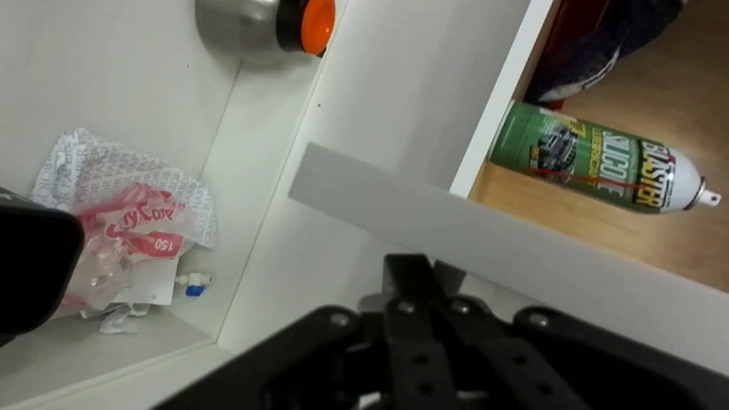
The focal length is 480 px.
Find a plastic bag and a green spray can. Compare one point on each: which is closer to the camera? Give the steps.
Plastic bag: pixel (139, 221), depth: about 65.6 cm
Green spray can: pixel (599, 159), depth: about 42.2 cm
Comparison: 42.2 < 65.6
Closer to the camera: green spray can
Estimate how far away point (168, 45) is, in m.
0.716
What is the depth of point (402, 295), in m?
0.137
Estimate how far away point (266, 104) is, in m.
0.872
